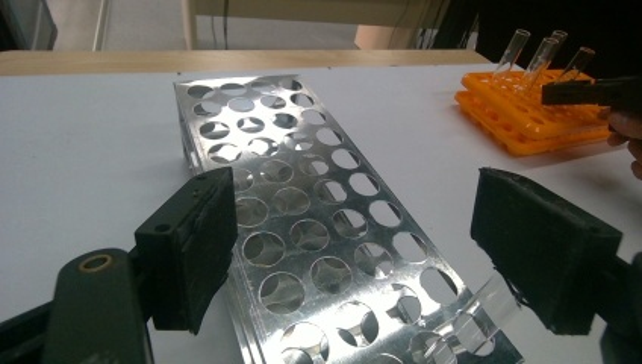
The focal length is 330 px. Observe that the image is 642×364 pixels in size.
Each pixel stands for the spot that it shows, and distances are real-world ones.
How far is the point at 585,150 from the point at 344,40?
2144mm

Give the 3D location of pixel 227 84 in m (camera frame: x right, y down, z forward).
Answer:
(-0.069, -0.073, 0.247)

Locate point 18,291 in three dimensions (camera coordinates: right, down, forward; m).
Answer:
(-0.171, 0.063, 0.186)

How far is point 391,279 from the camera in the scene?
0.494 ft

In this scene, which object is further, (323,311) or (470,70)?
(470,70)

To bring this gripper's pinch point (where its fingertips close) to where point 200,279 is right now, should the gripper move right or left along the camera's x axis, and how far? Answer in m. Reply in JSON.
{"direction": "left", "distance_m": 0.037}

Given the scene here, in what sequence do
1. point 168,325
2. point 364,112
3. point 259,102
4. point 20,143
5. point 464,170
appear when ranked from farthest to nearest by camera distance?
point 364,112, point 464,170, point 20,143, point 259,102, point 168,325

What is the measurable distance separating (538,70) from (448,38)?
1253 mm

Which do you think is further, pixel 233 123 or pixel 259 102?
pixel 259 102

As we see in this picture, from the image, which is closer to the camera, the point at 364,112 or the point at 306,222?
the point at 306,222

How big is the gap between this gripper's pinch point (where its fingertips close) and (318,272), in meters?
0.050

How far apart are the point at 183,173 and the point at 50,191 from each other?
0.092 meters

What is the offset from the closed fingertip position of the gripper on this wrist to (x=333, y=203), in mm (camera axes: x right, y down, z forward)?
(-3, 6, 66)

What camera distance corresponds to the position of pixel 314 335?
0.416ft

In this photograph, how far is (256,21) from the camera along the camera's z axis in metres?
2.299

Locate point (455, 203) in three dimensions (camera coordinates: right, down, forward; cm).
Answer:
(12.7, 2.1, 30.7)

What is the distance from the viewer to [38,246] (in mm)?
207

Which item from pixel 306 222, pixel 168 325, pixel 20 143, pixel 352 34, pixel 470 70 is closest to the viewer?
pixel 168 325

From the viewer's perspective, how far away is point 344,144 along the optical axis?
219 mm

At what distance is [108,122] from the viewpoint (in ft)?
0.990

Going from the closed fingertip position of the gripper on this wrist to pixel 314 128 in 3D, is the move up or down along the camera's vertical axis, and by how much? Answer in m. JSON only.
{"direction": "up", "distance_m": 0.043}

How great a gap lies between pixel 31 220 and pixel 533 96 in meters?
0.513

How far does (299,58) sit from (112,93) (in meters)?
0.274

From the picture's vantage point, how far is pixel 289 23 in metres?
2.398

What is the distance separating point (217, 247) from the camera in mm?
81

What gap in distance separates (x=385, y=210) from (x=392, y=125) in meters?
0.216

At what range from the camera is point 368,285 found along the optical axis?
146mm
